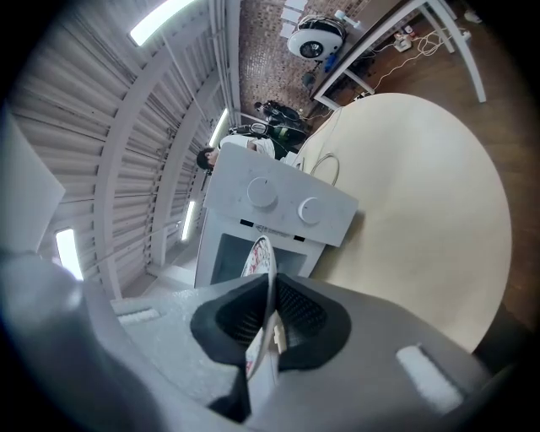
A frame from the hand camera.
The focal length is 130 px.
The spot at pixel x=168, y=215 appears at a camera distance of 234.6 cm.
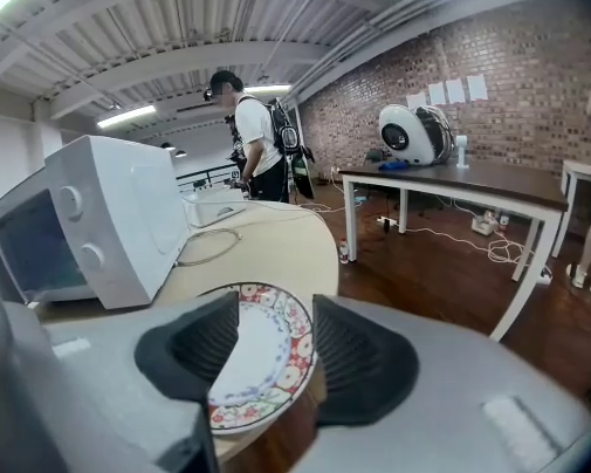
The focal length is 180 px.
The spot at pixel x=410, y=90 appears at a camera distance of 170.3 cm.
